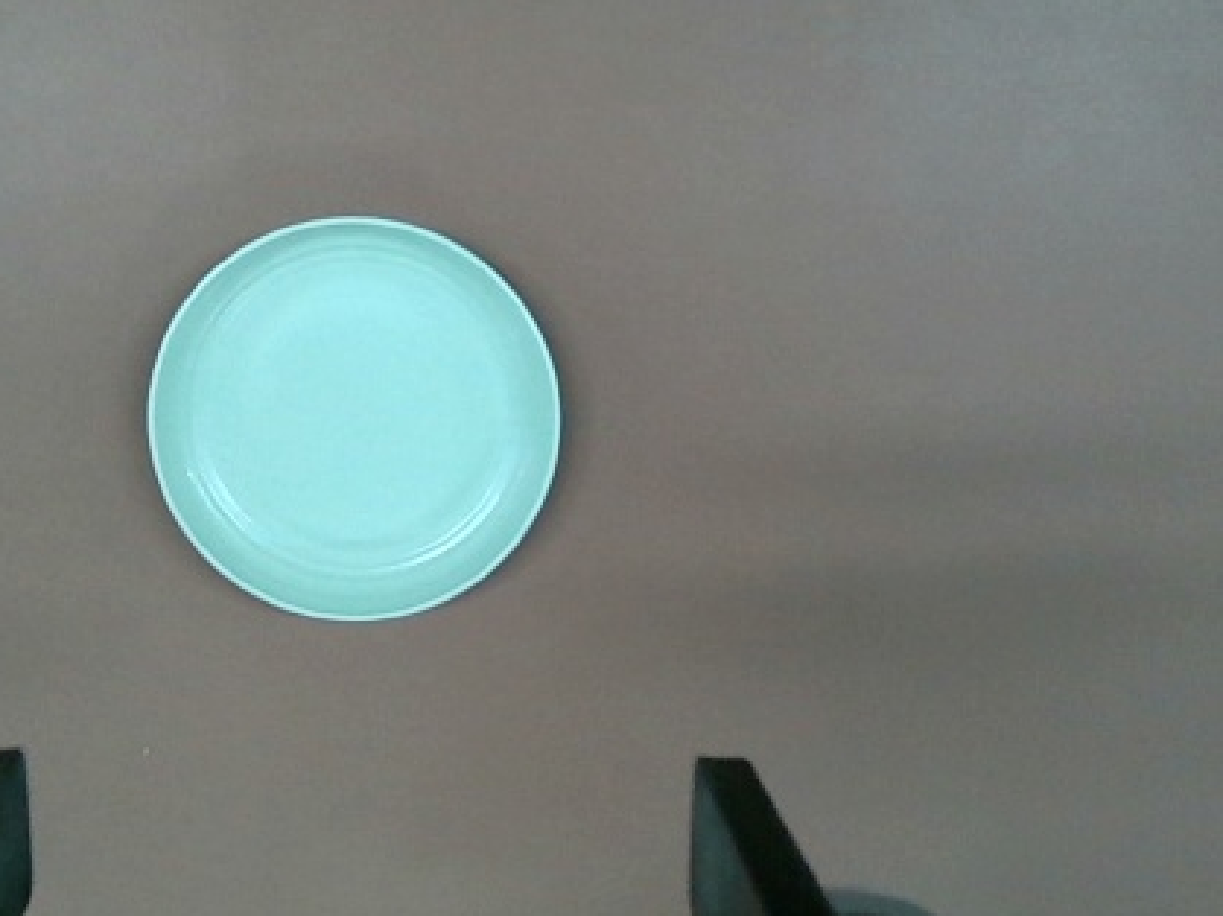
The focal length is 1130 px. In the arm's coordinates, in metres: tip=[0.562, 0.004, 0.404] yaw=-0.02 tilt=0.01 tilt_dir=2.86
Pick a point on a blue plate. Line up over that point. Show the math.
Blue plate: pixel (357, 398)
Where the gripper would land: (422, 400)
Error right in the picture ~ -0.032 m
Error up in the picture ~ 0.001 m
Picture right, in the arm's axes = (cos(yaw), sin(yaw)) = (cos(-0.02), sin(-0.02)) = (1.000, -0.020)
Picture up, in the arm's axes = (-sin(yaw), cos(yaw)) = (0.020, 1.000)
Move = error right * picture right + error up * picture up = -0.032 * (1.000, -0.020) + 0.001 * (0.020, 1.000) = (-0.032, 0.002) m
New position = tip + move = (0.562, 0.004) + (-0.032, 0.002) = (0.530, 0.006) m
Distance to move = sqrt((-0.032)**2 + 0.002**2) = 0.032 m
Lined up before moving (within 0.02 m)? 0.032 >= 0.02, so no
